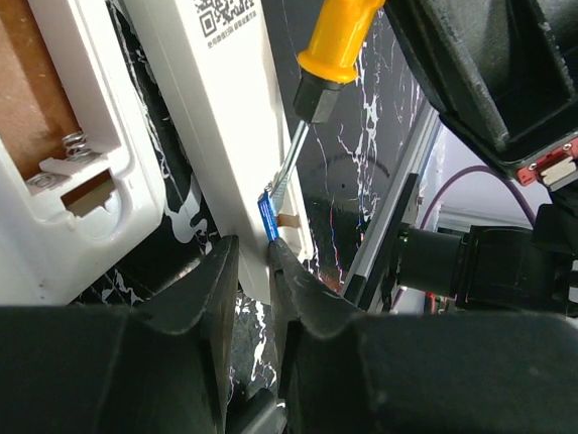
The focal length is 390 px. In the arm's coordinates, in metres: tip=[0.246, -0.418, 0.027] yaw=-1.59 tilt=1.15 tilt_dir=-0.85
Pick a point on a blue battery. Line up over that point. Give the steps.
Blue battery: at (266, 218)
Spot straight below the gripper: (251, 246)
Gap right in the image ≈ -0.003 m
Gap up in the image ≈ 0.013 m
Image right, in the arm's axes = (cos(yaw), sin(yaw)) = (cos(-1.59), sin(-1.59)) = (-0.019, -1.000)
Image up, in the arm's axes = (-sin(yaw), cos(yaw)) = (1.000, -0.019)
Move = gap right · image right + gap up · image up = -0.003 · (-0.019, -1.000) + 0.013 · (1.000, -0.019) = (0.013, 0.003) m
Goal = tip + move = (0.246, -0.418) + (0.013, 0.003) = (0.259, -0.415) m
Distance to move = √(0.013² + 0.003²) = 0.013 m
Already lined up (within 0.02 m)? 0.013 < 0.02, so yes
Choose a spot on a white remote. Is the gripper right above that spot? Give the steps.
White remote: at (205, 72)
Spot straight below the gripper: (251, 246)
Gap right in the image ≈ -0.037 m
Gap up in the image ≈ 0.060 m
Image right, in the arm's axes = (cos(yaw), sin(yaw)) = (cos(-1.59), sin(-1.59)) = (-0.019, -1.000)
Image up, in the arm's axes = (-sin(yaw), cos(yaw)) = (1.000, -0.019)
Move = gap right · image right + gap up · image up = -0.037 · (-0.019, -1.000) + 0.060 · (1.000, -0.019) = (0.061, 0.036) m
Goal = tip + move = (0.246, -0.418) + (0.061, 0.036) = (0.307, -0.382) m
Distance to move = √(0.061² + 0.036²) = 0.071 m
Lined up (within 0.02 m)? 0.071 ≥ 0.02, so no
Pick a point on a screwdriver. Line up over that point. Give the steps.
Screwdriver: at (345, 10)
Spot straight below the gripper: (251, 246)
Gap right in the image ≈ -0.010 m, ignoring height (the point only appears right of the landing spot because of the viewpoint)
Gap up in the image ≈ 0.078 m
Image right, in the arm's axes = (cos(yaw), sin(yaw)) = (cos(-1.59), sin(-1.59)) = (-0.019, -1.000)
Image up, in the arm's axes = (-sin(yaw), cos(yaw)) = (1.000, -0.019)
Move = gap right · image right + gap up · image up = -0.010 · (-0.019, -1.000) + 0.078 · (1.000, -0.019) = (0.078, 0.009) m
Goal = tip + move = (0.246, -0.418) + (0.078, 0.009) = (0.324, -0.409) m
Distance to move = √(0.078² + 0.009²) = 0.079 m
Already lined up (within 0.02 m)? 0.079 ≥ 0.02, so no
